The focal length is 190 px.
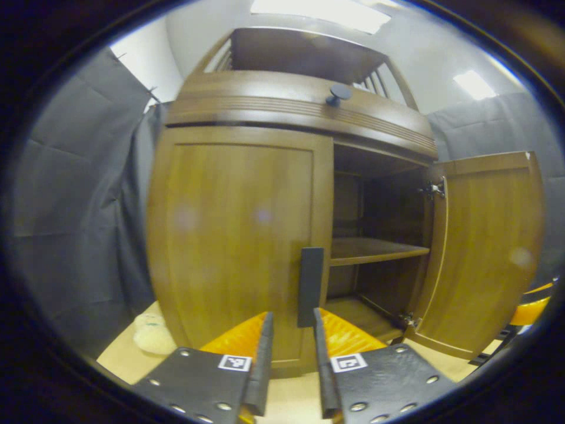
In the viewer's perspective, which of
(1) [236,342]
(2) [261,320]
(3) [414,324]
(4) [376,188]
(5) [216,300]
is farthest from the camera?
(4) [376,188]

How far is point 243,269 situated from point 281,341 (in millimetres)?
110

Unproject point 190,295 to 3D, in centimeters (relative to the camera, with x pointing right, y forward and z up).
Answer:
(-9.6, 16.0, -9.7)

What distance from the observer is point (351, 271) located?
56.8 centimetres

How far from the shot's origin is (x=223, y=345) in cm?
7.6

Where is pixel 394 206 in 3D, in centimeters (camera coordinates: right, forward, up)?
(30.3, 44.9, 1.7)

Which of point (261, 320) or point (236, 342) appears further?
point (261, 320)

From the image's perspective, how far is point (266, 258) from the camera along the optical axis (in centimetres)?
16.4

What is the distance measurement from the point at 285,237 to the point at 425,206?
357 mm

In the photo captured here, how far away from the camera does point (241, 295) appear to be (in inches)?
6.30

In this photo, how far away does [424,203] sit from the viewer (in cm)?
33.5

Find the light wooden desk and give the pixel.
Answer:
(116, 358)

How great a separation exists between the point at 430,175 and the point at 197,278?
0.464 meters

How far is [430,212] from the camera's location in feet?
1.036

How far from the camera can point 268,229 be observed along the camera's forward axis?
0.167 meters

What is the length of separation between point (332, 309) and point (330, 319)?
39.2 centimetres

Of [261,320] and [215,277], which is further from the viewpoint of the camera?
[215,277]

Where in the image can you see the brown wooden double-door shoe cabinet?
(287,100)

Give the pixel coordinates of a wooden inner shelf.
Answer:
[372,250]

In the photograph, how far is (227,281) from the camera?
15.9cm
